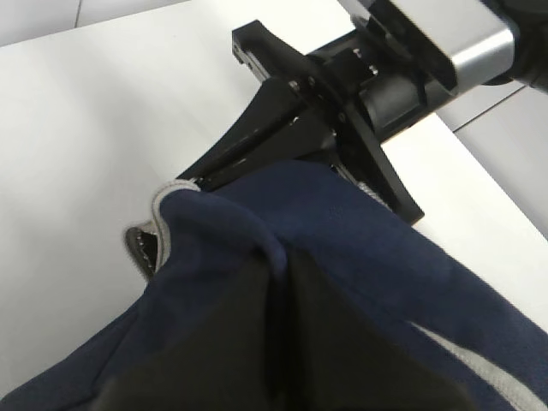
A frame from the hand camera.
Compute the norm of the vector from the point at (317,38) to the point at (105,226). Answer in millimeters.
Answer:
about 410 mm
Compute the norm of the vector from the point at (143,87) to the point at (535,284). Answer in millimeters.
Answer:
about 529 mm
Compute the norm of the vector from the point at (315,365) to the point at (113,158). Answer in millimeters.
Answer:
about 331 mm
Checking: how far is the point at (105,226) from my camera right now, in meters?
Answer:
about 0.327 m
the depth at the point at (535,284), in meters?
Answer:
about 0.545 m
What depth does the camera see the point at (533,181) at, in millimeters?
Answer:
about 595 mm
